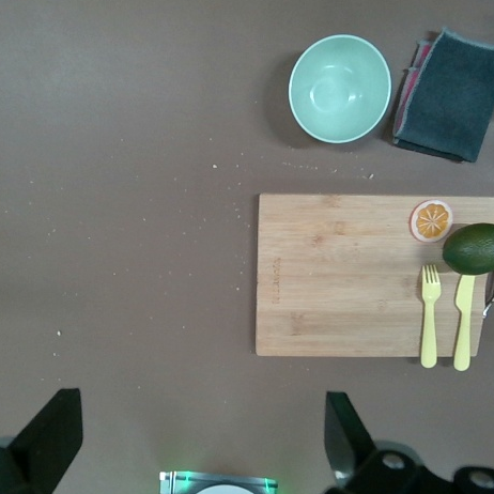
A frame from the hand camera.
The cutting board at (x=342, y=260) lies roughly 0.439 m from the fingertips.
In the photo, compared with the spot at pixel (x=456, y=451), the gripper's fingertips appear higher.
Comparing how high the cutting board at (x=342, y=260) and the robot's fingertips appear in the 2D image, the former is higher.
